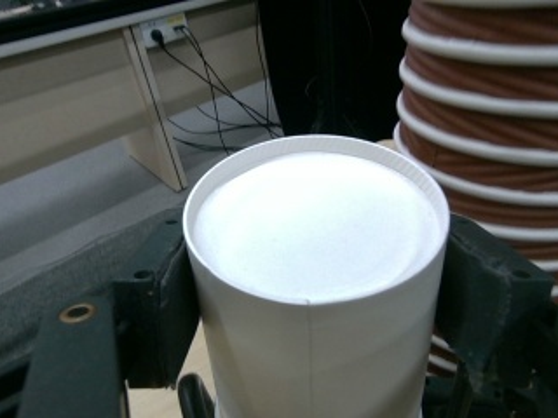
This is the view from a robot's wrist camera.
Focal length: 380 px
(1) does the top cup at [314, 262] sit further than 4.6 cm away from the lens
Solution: Yes
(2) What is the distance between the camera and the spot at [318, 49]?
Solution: 124.3 cm
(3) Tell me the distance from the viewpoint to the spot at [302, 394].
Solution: 7.7 cm
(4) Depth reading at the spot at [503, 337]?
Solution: 7.2 cm
